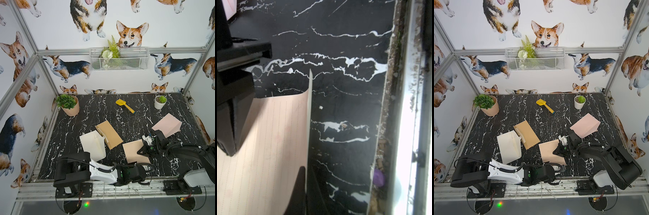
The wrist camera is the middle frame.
- Quick sanity check: is the metal rail located at [408, 111] closer than 200 mm to the end effector tips?
A: Yes B: No
- A
